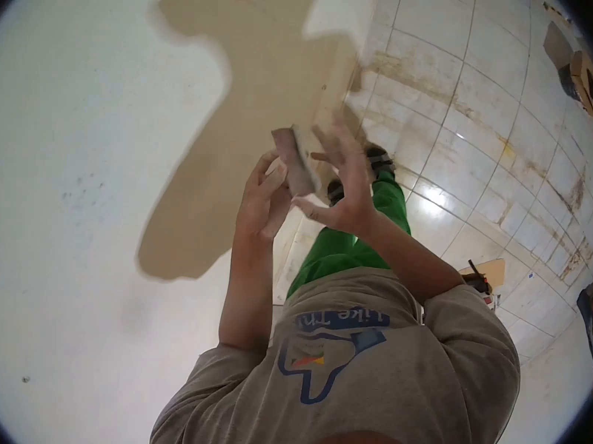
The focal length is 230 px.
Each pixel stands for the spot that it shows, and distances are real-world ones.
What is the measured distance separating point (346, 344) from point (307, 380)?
3.69 inches

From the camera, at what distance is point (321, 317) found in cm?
35.3

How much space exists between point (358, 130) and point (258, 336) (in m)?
1.033

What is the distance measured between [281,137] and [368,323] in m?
0.314

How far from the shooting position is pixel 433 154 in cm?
96.7

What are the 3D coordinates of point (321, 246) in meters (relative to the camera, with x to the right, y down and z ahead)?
(0.086, 0.087, 0.792)

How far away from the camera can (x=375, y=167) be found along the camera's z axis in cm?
109.6

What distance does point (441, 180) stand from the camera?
3.328 feet

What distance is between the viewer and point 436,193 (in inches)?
41.82

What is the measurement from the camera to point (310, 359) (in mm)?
259

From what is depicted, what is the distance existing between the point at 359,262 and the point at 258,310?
0.284m

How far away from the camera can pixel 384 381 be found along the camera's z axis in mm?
181

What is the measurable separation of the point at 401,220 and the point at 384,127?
542mm

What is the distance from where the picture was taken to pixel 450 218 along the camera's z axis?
1075mm

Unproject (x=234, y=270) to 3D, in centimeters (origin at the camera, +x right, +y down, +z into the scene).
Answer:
(-10.1, 8.1, 36.1)

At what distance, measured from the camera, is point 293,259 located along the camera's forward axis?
5.261 feet

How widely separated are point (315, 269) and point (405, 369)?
42.4 cm

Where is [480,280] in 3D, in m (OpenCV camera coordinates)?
(1.265, 0.406, 1.146)
